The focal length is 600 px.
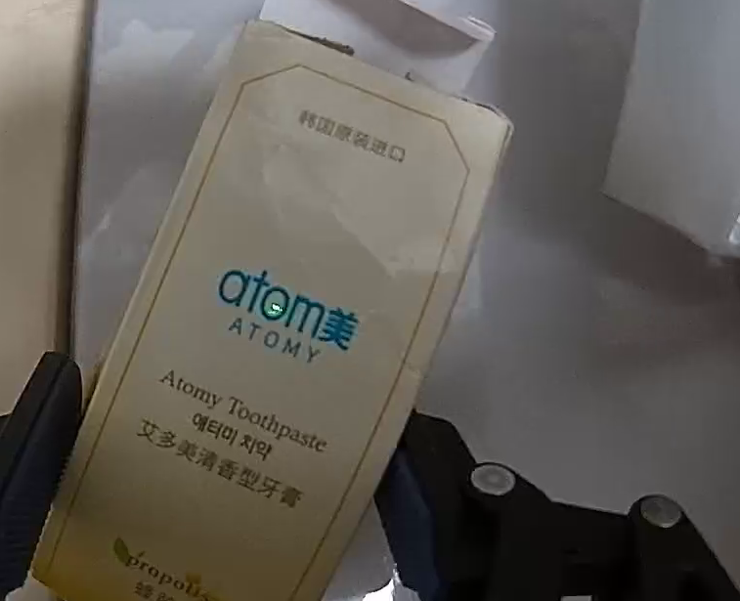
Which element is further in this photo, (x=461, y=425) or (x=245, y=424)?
(x=461, y=425)

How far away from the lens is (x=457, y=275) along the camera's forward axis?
0.10 metres

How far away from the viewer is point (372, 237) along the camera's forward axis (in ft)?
0.34

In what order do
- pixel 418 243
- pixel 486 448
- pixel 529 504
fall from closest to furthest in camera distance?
pixel 529 504
pixel 418 243
pixel 486 448

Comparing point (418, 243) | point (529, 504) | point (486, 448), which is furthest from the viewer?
point (486, 448)

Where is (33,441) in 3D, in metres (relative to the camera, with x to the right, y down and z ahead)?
(-0.054, 0.025, 0.087)

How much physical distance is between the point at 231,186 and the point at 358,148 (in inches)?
0.92

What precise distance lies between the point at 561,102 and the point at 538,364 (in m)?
0.08

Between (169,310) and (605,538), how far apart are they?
8.2cm

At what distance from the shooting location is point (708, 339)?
166mm

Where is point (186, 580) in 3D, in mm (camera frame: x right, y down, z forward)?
(-30, 52, 98)

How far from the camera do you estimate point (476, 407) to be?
15.5 centimetres

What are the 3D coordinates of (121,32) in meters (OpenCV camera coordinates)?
(-0.075, -0.083, 0.163)

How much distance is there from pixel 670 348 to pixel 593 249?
0.04m

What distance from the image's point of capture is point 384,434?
101mm

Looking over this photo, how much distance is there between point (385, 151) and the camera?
0.341 ft

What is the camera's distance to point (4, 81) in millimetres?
157

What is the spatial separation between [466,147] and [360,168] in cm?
2.0

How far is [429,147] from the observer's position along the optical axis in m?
0.10

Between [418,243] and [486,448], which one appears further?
[486,448]

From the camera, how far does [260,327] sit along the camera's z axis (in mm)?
101
